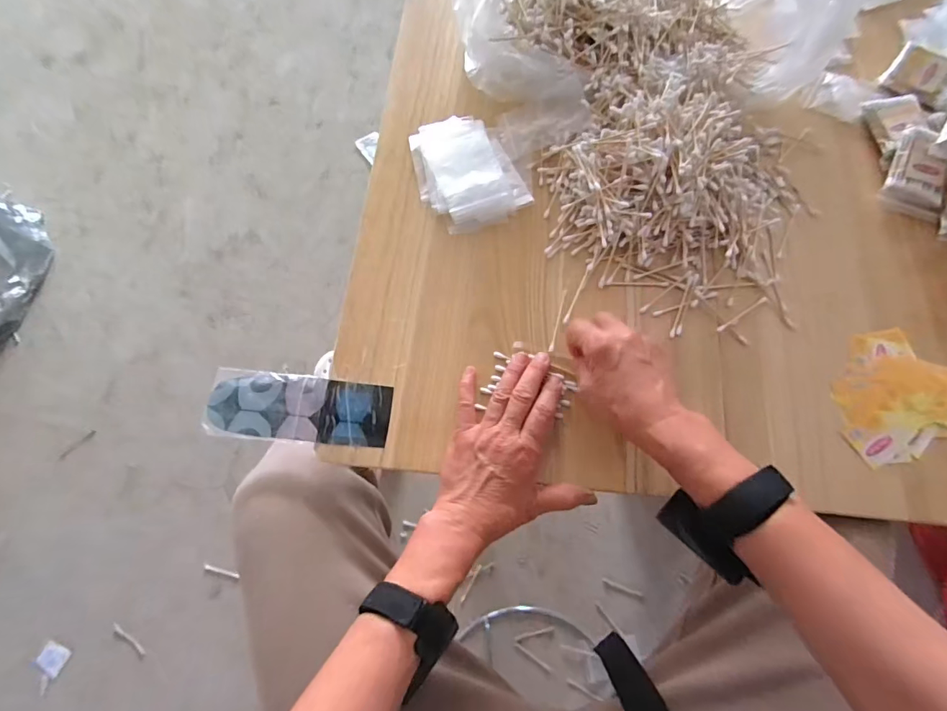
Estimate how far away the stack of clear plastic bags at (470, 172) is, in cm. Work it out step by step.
Edges: (437, 121), (492, 223)
Actual span ≈ 13.2 cm
Span in pixels = √((492 - 437)² + (223 - 121)²) = 116 px
Focal length ≈ 450 px
Distance from the camera = focal length × actual span / span in pixels = 450 × 13.2 / 116 = 51.2 cm
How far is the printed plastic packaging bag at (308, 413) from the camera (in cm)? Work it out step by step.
Edges: (208, 399), (391, 414)
Actual span ≈ 17.9 cm
Span in pixels = √((391 - 208)² + (414 - 399)²) = 184 px
Distance from the camera = focal length × actual span / span in pixels = 450 × 17.9 / 184 = 43.8 cm
